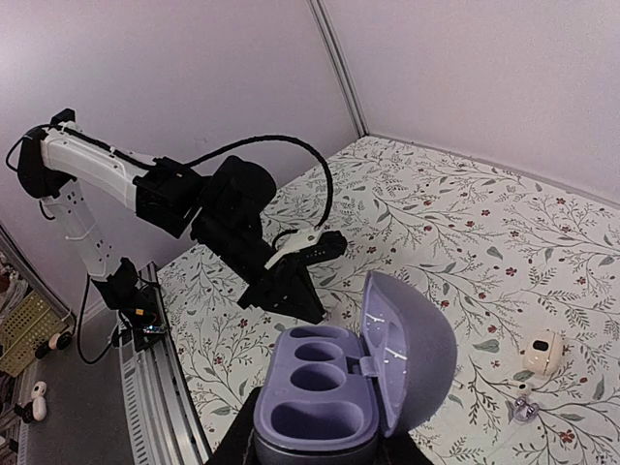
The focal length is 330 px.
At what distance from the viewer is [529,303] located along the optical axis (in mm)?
358

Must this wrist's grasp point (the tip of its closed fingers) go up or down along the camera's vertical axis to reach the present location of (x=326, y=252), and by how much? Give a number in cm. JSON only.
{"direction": "up", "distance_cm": 2.8}

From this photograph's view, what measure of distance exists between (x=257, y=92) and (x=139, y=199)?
21.99 inches

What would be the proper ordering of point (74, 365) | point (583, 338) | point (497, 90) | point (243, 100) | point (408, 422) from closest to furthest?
point (408, 422) < point (583, 338) < point (497, 90) < point (74, 365) < point (243, 100)

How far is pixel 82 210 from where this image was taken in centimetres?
46.4

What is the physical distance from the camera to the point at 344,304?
485mm

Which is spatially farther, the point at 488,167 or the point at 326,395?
the point at 488,167

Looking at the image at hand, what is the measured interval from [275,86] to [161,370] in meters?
0.730

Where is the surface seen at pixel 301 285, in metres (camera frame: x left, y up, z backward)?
(0.011, -0.068, -0.409)

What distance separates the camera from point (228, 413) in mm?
399

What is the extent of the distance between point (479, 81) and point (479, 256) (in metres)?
0.352

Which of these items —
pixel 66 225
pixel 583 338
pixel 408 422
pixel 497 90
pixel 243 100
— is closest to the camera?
pixel 408 422

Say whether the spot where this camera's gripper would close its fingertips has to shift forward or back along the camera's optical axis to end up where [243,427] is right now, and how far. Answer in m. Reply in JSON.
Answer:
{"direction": "back", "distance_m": 0.024}

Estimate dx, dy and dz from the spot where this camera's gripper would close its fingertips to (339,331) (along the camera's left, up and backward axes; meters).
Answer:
(-0.008, 0.021, -0.006)

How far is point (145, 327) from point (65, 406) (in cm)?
27.4

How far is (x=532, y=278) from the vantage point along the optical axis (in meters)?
0.383

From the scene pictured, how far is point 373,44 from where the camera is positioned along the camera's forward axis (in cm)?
72.6

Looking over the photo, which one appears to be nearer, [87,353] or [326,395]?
[326,395]

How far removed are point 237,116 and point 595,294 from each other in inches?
32.97

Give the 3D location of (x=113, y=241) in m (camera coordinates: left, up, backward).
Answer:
(0.511, -0.028, -0.753)

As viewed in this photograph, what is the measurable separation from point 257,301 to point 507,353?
1.019ft

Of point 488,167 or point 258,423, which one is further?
point 488,167

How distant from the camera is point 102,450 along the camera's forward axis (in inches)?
15.30

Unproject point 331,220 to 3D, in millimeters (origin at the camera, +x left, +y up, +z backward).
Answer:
(-42, 22, -671)

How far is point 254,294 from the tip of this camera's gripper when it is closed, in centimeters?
30.1

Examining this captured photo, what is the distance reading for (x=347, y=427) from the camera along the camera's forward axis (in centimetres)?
6.6

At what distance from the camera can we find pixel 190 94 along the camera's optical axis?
2.389ft
